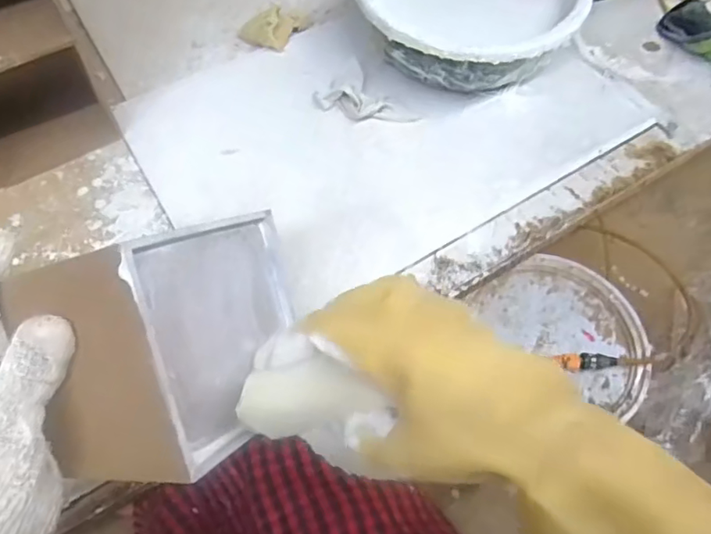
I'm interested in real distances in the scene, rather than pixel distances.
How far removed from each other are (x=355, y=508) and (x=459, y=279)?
0.646 feet

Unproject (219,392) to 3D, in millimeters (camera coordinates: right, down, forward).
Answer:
(-69, 63, 272)

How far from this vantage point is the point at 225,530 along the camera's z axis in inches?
18.25

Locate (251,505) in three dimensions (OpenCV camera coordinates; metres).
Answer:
(-0.083, 0.189, 0.431)

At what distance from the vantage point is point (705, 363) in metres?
1.063

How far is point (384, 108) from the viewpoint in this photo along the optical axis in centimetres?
51.0

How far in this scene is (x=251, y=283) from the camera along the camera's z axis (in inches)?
12.10

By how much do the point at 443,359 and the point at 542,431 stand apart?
5.2 cm

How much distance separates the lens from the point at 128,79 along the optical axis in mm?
544

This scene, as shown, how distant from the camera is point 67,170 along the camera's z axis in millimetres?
477

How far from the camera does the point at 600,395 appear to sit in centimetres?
80.6

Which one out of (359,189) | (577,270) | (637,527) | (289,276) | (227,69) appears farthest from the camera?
(577,270)

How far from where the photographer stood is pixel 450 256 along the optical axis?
454mm

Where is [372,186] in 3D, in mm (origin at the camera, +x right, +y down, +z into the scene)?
(15, -71, 473)

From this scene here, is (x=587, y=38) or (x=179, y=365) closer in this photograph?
(x=179, y=365)

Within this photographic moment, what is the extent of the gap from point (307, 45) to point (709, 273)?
3.590ft

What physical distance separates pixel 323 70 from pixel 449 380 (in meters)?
0.405

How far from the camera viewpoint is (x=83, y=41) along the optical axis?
0.572 m

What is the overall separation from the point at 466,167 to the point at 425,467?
31.6 centimetres

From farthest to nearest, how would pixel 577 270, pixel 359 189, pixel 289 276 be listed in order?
pixel 577 270, pixel 359 189, pixel 289 276

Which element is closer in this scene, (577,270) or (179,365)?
(179,365)

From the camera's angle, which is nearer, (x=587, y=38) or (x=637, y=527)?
(x=637, y=527)

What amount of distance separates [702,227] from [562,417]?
4.189ft
